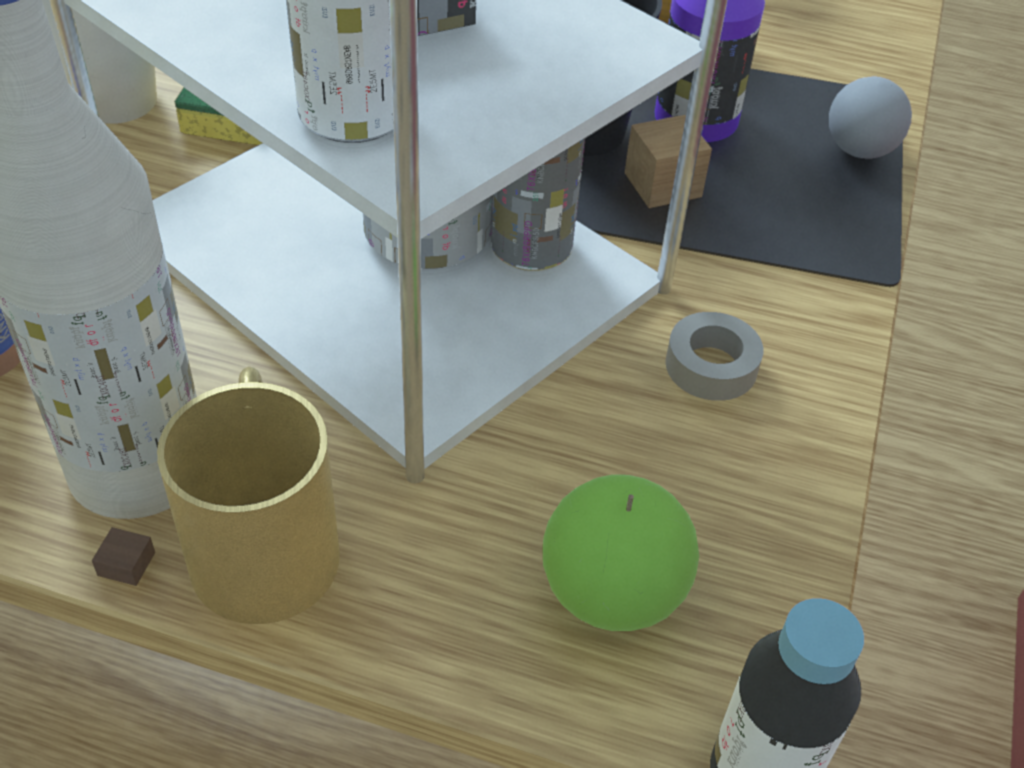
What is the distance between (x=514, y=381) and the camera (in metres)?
0.694

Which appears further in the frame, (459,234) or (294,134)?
(459,234)

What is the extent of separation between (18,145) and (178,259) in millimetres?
278

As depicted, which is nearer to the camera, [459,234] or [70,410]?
[70,410]

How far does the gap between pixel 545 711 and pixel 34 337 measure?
290 mm

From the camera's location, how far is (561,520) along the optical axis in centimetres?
57.0

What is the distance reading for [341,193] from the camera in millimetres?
552

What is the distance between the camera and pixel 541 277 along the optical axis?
0.755m

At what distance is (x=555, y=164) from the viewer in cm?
69.3

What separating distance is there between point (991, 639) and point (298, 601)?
4.108ft

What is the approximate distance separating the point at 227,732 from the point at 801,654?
113.2 centimetres

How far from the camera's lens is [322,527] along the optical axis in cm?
56.9

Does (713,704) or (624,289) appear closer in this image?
(713,704)

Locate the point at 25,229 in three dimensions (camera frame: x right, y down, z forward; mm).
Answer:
(-198, -63, 488)

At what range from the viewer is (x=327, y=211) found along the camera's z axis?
0.789 m

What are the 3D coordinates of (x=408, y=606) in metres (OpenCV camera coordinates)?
(-0.052, 0.112, 0.601)

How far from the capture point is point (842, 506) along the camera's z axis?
0.656 metres
